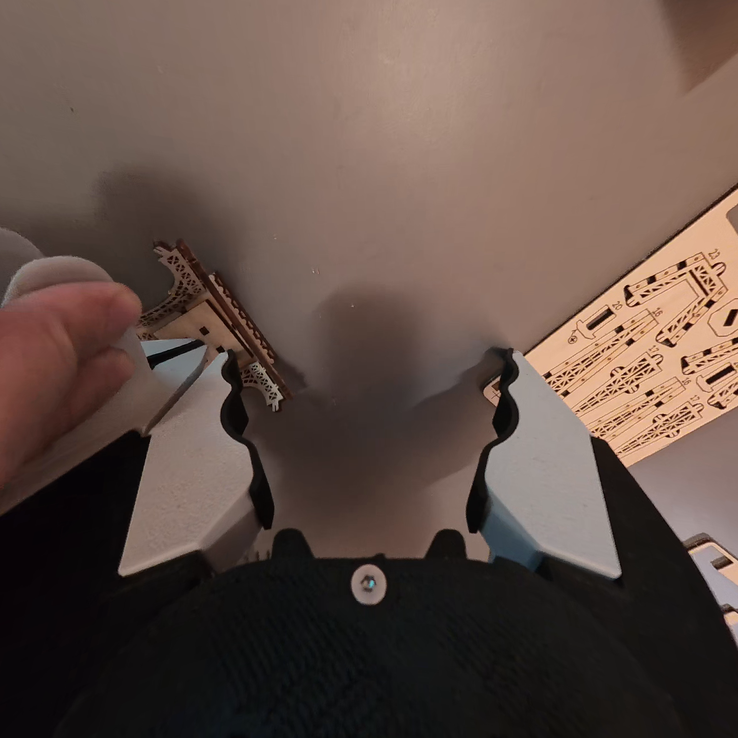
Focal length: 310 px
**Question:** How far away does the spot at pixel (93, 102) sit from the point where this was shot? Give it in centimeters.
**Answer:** Estimated at 11.5 cm.

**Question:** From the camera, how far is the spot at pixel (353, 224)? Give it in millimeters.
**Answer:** Maybe 128 mm.

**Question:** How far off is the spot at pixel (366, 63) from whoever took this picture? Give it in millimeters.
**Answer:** Depth: 105 mm.

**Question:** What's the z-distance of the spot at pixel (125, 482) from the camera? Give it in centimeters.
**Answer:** Estimated at 6.9 cm.

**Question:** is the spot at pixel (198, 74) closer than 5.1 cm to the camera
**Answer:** No

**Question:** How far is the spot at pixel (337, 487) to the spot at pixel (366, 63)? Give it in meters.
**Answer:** I'd say 0.199 m.

